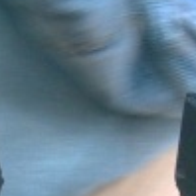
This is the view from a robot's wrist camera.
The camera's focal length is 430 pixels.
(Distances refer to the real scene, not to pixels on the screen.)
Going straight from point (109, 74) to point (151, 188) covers 5.4 centimetres.
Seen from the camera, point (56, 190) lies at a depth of 18.4 centimetres.
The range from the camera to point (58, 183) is 18.6 centimetres.
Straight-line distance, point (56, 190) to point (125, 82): 5.6 centimetres.
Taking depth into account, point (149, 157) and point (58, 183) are 4.4 centimetres apart.
